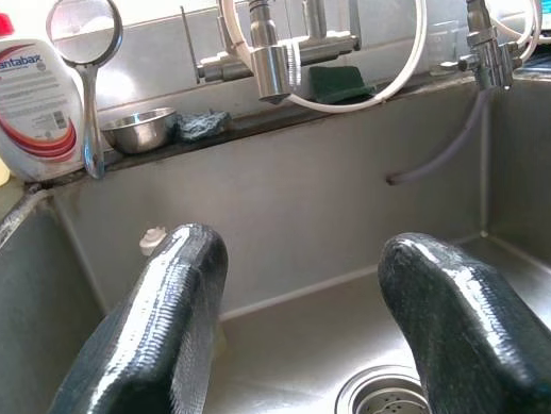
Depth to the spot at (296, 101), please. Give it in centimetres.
47.3cm from the camera.
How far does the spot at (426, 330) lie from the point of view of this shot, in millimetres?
It's roughly 80mm from the lens.
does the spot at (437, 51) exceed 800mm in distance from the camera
no
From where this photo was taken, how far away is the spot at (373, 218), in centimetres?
57.6cm.
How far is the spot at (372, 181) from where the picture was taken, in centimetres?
Looks like 55.6cm.
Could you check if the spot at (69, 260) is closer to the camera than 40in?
yes
